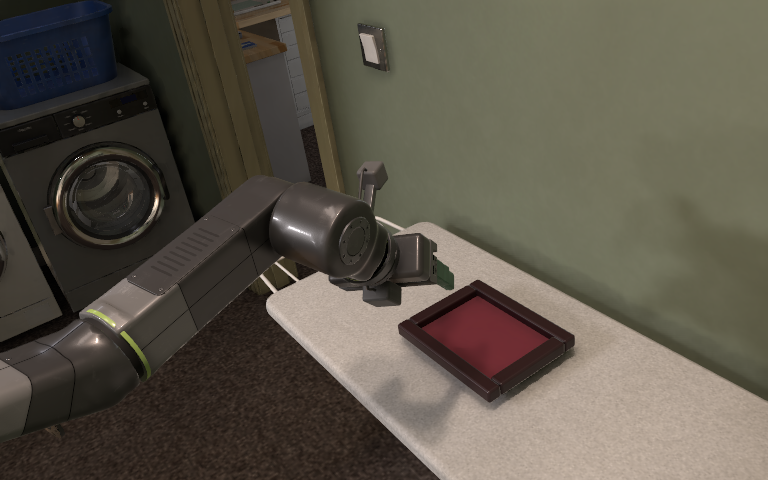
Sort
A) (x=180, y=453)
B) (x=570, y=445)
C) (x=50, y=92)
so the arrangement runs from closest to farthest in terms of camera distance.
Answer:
(x=570, y=445) < (x=180, y=453) < (x=50, y=92)

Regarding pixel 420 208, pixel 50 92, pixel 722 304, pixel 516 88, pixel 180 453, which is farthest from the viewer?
pixel 50 92

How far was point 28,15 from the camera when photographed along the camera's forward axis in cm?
277.1

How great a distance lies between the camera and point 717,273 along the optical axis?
0.903 meters

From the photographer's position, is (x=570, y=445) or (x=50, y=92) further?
(x=50, y=92)

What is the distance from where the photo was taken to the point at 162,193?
285.8cm

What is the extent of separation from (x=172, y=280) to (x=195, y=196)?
259.1 centimetres

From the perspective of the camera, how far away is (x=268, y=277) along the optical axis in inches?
110.22

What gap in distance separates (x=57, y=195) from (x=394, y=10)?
1.877 m

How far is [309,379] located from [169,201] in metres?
1.104

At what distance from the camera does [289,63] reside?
416.9 cm

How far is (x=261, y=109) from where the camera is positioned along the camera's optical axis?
11.067 ft

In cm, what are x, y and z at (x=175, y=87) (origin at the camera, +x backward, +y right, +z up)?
(-262.5, -79.9, 58.5)

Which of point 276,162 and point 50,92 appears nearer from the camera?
point 50,92

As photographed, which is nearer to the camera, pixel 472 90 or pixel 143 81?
pixel 472 90

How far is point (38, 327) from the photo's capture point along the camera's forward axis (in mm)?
2841

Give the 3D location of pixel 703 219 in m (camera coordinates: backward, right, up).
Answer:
(-0.886, 0.414, 0.027)

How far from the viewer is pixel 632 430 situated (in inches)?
33.56

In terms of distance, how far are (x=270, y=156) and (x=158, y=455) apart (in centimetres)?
175.5

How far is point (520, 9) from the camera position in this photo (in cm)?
100.1

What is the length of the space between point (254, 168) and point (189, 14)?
1.945 feet

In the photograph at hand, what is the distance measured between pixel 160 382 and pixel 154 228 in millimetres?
779

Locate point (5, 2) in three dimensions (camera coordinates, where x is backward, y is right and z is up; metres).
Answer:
(-2.841, -1.570, 0.985)
